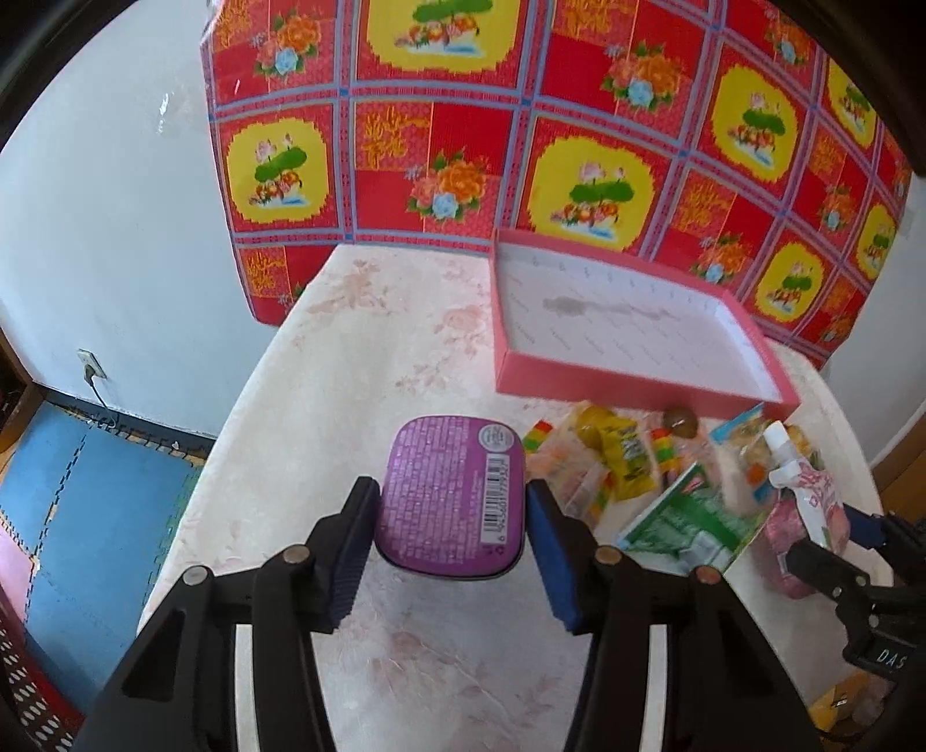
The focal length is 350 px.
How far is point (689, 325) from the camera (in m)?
0.287
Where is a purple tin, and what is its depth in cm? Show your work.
Pixel: (451, 510)
Opposite edges: (383, 487), (524, 505)
Apparent size = sqrt((524 - 383)^2 + (505 - 487)^2) = 142 px
True size: about 4.7 cm
Distance = focal length * true size / apparent size = 350 * 4.7 / 142 = 11.6 cm
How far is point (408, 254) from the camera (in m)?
0.307
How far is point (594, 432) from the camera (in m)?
0.176
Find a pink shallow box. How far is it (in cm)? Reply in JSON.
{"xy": [586, 322], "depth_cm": 26.4}
